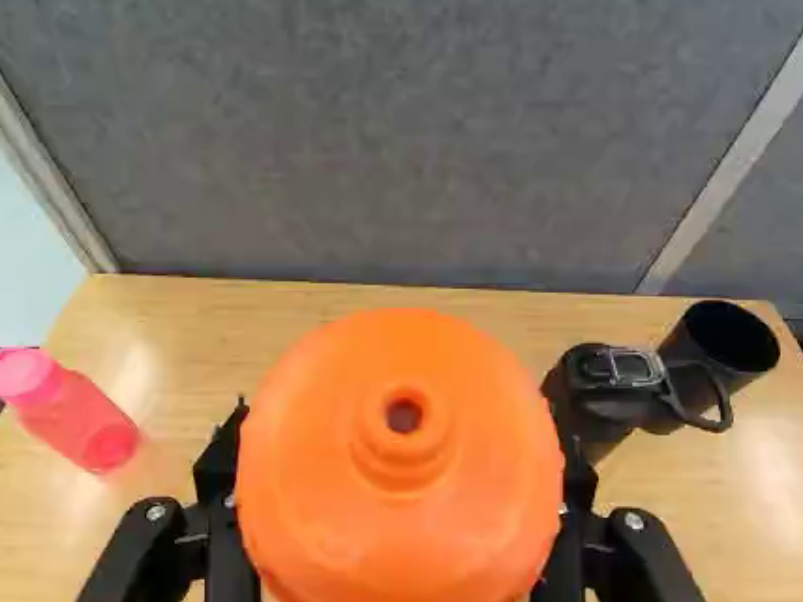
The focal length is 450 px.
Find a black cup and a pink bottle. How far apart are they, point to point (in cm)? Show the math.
Black cup: at (721, 340), depth ≈ 48.5 cm
Pink bottle: at (53, 400), depth ≈ 40.4 cm
Difference across the image ≈ 67.1 cm
Depth difference = 48.5 − 40.4 = 8.1 cm
Straight-line distance = √(difference across the image² + depth difference²) = √(67.1² + 8.1²) = 67.6 cm
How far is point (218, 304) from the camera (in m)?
0.668
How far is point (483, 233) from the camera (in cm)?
64.3
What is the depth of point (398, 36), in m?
0.446
